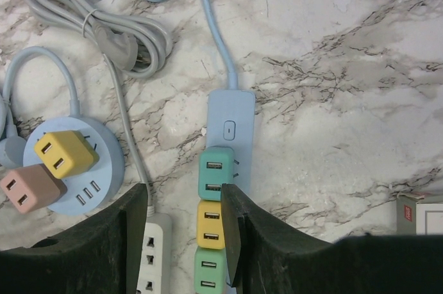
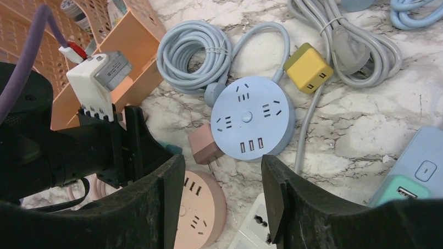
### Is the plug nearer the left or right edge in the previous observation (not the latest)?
left

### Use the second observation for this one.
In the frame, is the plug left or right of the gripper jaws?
right

